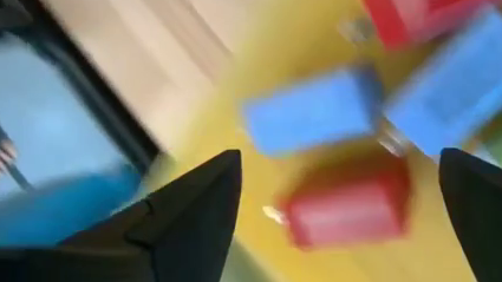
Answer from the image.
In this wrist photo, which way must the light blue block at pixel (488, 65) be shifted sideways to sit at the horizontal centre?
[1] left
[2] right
1
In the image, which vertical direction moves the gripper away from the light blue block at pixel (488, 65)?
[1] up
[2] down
2
